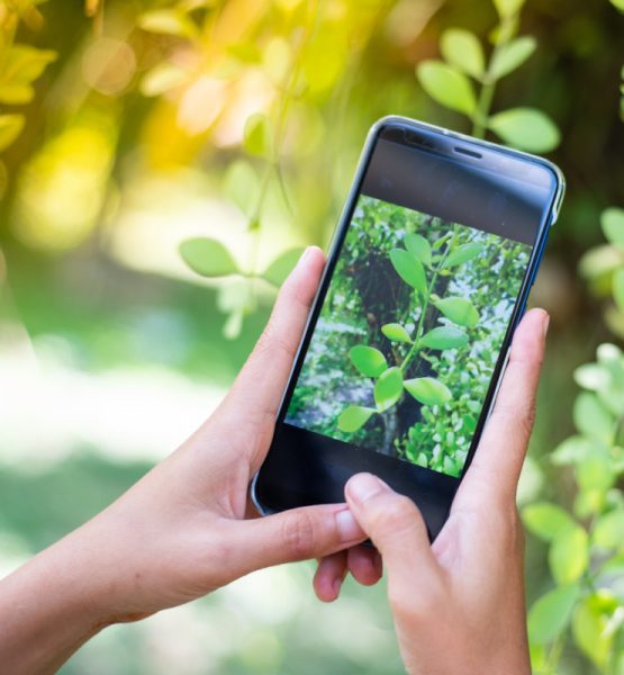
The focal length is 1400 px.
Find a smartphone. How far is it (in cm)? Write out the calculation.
Position in the image: (410, 320)
Endpoints: (336, 502), (481, 141)
Span in pixels = √((481 - 336)² + (502 - 141)²) = 389 px
Real span ≈ 14.0 cm
Depth = focal length · real span / span in pixels = 1400 · 14.0 / 389 = 50.4 cm
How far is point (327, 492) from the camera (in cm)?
49.1
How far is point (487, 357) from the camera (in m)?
0.50
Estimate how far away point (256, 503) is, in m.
0.49
